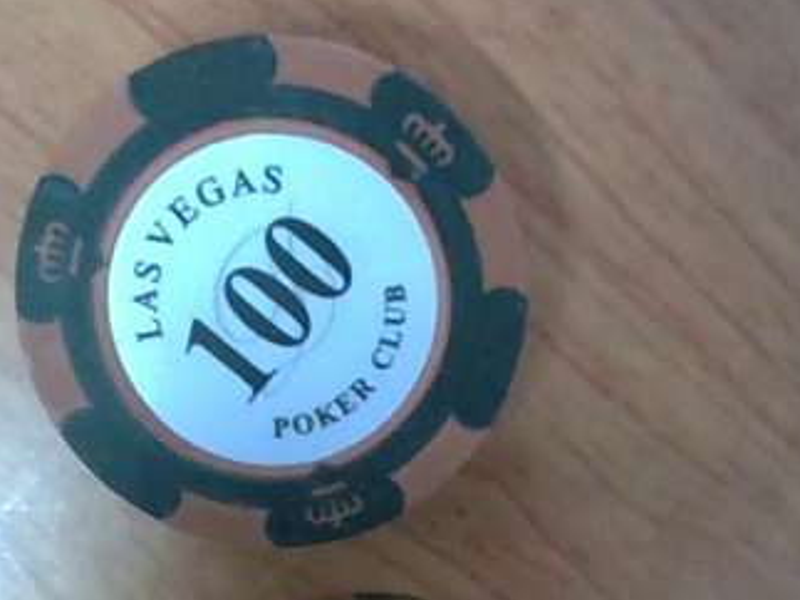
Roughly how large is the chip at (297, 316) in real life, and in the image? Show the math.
True span: about 3.9 cm
Edges: (94, 113), (453, 472)
Span in pixels = sqrt((453 - 94)^2 + (472 - 113)^2) = 508 px
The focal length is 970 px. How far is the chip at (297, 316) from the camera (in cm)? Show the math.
Distance from the camera = focal length * true span / span in pixels = 970 * 3.9 / 508 = 7.4 cm
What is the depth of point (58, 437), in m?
0.091
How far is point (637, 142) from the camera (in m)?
0.087
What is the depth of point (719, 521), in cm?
9.5
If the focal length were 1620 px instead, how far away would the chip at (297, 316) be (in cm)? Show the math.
Distance from the camera = focal length * true span / span in pixels = 1620 * 3.9 / 508 = 12.4 cm
